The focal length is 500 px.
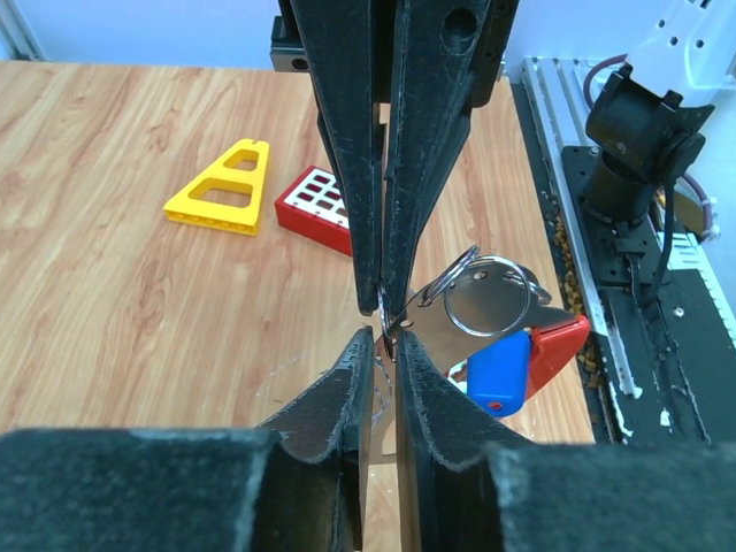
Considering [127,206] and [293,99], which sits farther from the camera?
[293,99]

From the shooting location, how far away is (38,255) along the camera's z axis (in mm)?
478

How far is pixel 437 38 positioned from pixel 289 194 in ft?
1.248

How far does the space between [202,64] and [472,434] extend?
0.791 metres

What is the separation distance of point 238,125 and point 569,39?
1.548 feet

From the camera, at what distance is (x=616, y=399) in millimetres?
384

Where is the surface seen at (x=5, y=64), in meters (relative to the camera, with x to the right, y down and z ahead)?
(-0.488, -0.284, 0.688)

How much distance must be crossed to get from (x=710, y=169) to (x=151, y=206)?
620mm

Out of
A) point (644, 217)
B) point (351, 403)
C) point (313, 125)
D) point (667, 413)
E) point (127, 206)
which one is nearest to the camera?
point (351, 403)

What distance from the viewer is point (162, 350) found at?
415 millimetres

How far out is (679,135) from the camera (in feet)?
1.305

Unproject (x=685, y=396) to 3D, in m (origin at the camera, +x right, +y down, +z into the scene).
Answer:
(0.254, 0.096, 0.383)

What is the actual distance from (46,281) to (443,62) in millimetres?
465

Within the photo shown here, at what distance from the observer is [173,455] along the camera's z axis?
0.033m

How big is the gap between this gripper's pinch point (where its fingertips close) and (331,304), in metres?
0.295

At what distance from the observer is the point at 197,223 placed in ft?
1.639

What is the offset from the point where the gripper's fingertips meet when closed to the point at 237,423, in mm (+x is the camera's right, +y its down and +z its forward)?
(-102, 92, 225)

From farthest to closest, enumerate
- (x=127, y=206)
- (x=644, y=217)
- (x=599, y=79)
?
1. (x=599, y=79)
2. (x=127, y=206)
3. (x=644, y=217)

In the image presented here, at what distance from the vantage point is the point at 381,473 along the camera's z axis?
35.2 cm

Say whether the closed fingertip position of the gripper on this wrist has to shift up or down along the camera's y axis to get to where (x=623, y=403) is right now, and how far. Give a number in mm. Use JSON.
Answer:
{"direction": "down", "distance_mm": 82}

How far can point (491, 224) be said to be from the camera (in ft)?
1.646

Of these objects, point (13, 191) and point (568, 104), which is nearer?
point (13, 191)

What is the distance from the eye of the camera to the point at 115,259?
475mm

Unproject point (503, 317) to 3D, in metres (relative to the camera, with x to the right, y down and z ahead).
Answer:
(0.041, 0.013, 0.148)

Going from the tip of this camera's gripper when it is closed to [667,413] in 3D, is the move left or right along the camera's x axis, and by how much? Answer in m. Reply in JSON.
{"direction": "right", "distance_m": 0.230}

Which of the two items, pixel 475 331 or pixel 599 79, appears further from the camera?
pixel 599 79

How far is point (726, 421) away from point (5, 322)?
59.3 centimetres
